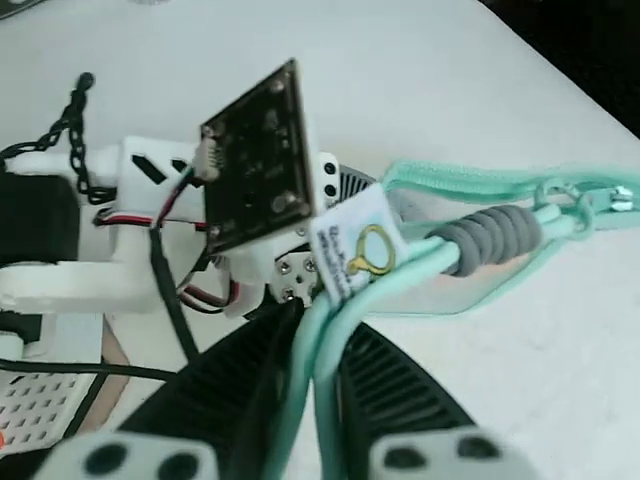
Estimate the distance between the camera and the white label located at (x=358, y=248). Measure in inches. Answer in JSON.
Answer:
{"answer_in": 4.8}
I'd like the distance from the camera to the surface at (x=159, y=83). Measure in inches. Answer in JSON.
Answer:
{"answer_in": 15.7}
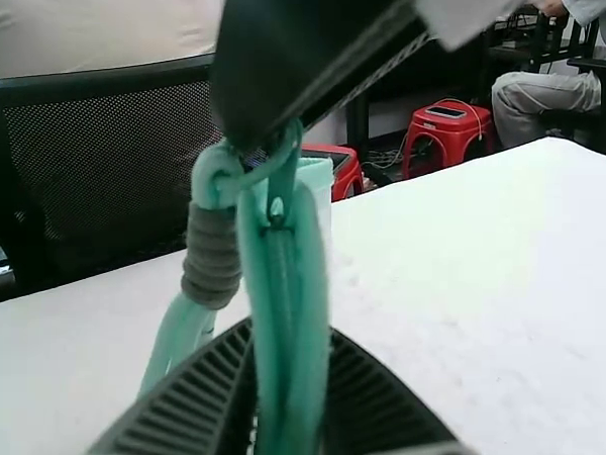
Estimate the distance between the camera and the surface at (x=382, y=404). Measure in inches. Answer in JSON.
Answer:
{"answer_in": 3.8}
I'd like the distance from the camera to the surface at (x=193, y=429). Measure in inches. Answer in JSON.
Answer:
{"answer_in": 3.4}
